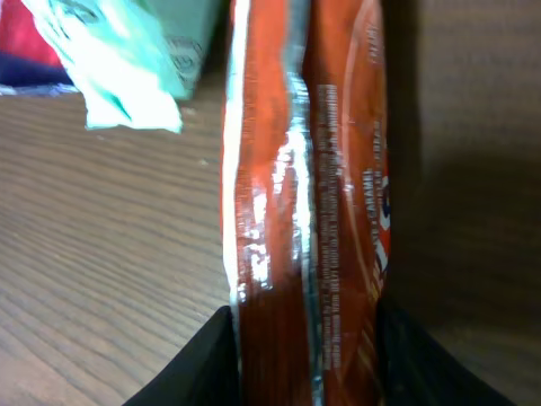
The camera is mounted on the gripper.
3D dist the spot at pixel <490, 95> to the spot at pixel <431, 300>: 5.2 cm
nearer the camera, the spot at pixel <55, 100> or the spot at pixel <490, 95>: the spot at pixel <490, 95>
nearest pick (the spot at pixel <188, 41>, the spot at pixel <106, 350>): the spot at pixel <188, 41>
